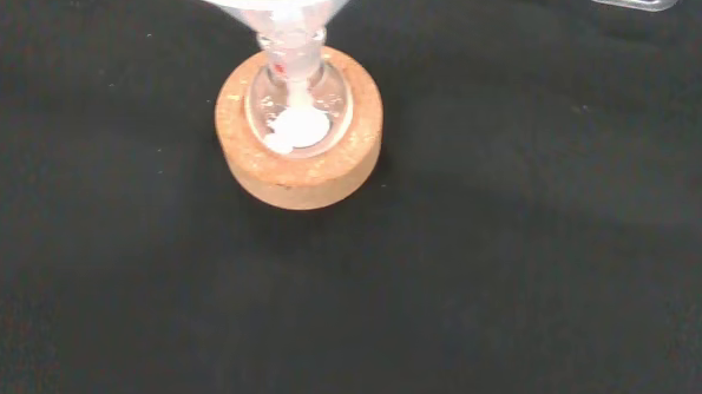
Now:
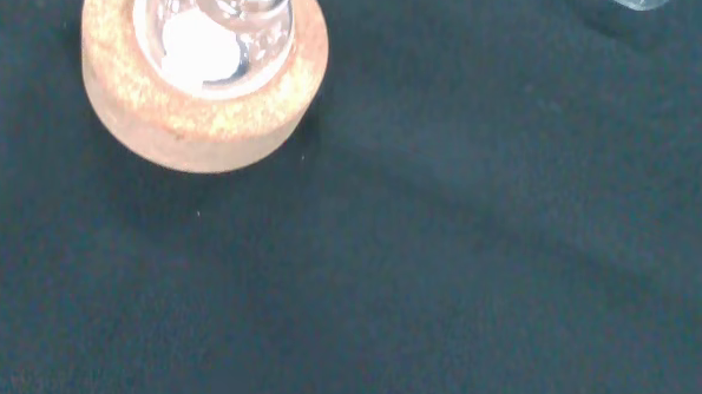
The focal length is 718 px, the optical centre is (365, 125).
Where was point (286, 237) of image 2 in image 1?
[377, 245]
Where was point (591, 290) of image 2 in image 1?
[632, 251]
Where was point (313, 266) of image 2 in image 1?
[399, 262]
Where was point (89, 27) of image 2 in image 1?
[221, 128]
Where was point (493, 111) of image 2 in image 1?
[531, 123]
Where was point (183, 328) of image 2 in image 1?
[314, 316]
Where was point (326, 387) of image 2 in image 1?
[419, 346]
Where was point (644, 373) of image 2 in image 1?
[688, 311]
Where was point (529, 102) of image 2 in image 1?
[561, 110]
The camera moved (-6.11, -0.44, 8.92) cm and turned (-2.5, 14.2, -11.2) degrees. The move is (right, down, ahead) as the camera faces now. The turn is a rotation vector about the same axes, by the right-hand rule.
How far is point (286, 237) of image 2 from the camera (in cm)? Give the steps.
Same point in image 1: (377, 245)
Lens distortion: small
Without the rotation = (377, 245) rotated by (2.5, -14.2, 11.2) degrees = (176, 199)
Parallax in x = 176 − 286 = -110 px
Pixels from centre = 176 − 365 = -189 px
Depth = (focal length × move right − pixels from centre × move ahead) / parallax = (718 × (-6.11) − (-189) × 8.92) / (-110) = (-4386.98 − (-1685.88)) / (-110) = -2701.1 / (-110) = 24.6 cm
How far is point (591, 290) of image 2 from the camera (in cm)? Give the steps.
Same point in image 1: (632, 251)
Lens distortion: small
Without the rotation = (632, 251) rotated by (2.5, -14.2, 11.2) degrees = (419, 243)
Parallax in x = 419 − 591 = -172 px
Pixels from centre = 419 − 365 = 54 px
Depth = (focal length × move right − pixels from centre × move ahead) / parallax = (718 × (-6.11) − 54 × 8.92) / (-172) = (-4386.98 − 481.68) / (-172) = -4868.66 / (-172) = 28.3 cm
